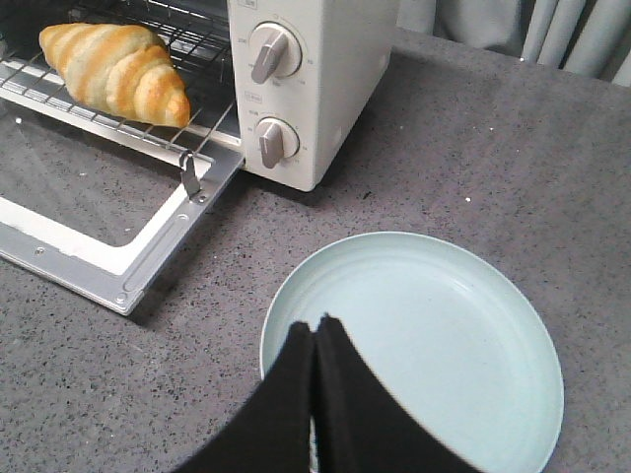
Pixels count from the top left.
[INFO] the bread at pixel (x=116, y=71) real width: 6.5 centimeters
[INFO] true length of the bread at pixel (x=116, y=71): 9.4 centimeters
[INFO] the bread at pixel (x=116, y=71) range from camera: 35.2 centimeters
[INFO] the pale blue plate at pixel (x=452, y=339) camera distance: 34.8 centimeters
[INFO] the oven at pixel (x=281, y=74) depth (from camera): 32.0 centimeters
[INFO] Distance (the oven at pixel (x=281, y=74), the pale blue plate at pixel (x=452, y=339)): 22.0 centimeters
